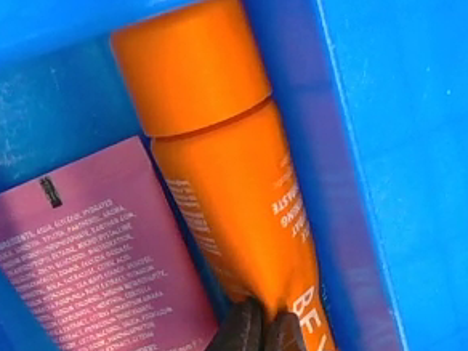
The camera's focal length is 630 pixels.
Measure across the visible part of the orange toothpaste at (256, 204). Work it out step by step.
Physical size ~ 2.5 cm
Edge pixels: (189, 229), (299, 189)
Apparent size = sqrt((299 - 189)**2 + (229 - 189)**2) = 117 px
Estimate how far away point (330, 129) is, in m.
0.12
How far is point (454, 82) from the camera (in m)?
0.17
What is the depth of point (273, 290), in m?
0.14
